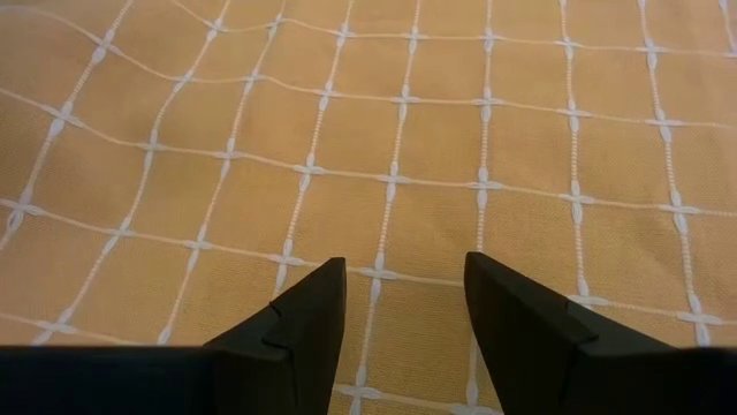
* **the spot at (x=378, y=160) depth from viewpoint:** 0.153 m.
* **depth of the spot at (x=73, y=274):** 0.138 m.
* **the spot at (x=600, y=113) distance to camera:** 0.155 m.
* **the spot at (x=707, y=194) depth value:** 0.136 m.
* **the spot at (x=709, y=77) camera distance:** 0.158 m.
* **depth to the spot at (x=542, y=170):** 0.146 m.
